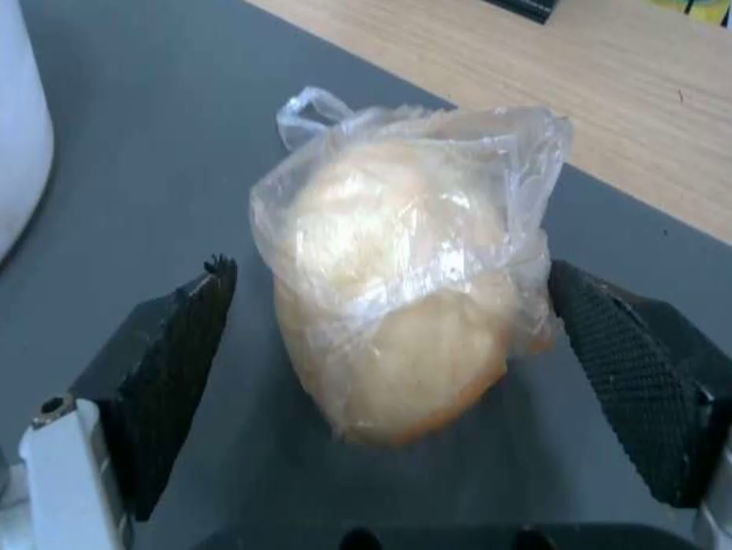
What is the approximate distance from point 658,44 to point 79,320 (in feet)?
1.27

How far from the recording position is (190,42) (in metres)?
0.24

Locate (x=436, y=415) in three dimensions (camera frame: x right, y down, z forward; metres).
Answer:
(0.018, 0.027, 0.099)

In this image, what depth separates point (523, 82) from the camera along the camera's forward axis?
243 mm

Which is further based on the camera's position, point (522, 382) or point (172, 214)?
point (172, 214)

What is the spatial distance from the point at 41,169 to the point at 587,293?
0.21m

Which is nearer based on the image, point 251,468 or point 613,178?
point 251,468

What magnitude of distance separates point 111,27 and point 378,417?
0.26 meters

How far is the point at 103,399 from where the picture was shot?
0.230 ft

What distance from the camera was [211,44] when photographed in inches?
9.36

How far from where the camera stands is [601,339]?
3.87 inches

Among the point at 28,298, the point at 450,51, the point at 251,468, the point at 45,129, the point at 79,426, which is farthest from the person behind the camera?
the point at 450,51

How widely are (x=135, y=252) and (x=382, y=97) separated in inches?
5.53

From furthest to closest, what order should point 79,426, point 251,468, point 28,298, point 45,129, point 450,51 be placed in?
point 450,51
point 45,129
point 28,298
point 251,468
point 79,426

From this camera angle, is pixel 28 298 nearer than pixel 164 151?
Yes

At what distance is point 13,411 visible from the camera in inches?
4.66

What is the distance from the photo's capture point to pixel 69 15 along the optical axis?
24.5 centimetres

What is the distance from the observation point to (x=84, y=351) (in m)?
0.13

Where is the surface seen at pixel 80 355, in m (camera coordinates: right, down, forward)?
(-0.097, 0.020, 0.129)

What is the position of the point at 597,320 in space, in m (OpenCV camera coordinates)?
(0.061, 0.009, 0.100)

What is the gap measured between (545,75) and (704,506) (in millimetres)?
227

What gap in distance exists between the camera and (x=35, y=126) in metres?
0.16

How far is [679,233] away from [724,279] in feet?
0.07
